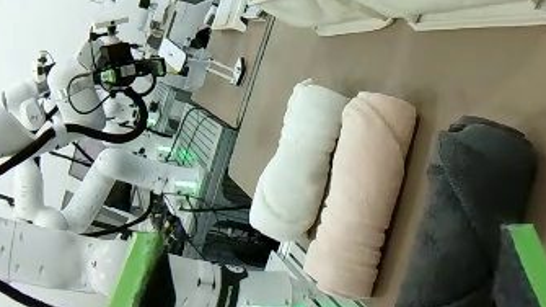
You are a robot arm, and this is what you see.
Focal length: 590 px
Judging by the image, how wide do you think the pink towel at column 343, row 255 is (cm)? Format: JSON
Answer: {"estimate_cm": 6.9}
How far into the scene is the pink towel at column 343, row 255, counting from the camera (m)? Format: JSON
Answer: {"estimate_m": 0.587}
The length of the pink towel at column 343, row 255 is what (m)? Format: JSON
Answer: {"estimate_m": 0.214}
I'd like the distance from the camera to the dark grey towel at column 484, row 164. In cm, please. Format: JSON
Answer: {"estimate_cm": 41.9}
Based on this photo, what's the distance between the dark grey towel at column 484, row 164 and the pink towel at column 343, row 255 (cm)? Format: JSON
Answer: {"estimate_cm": 22.9}
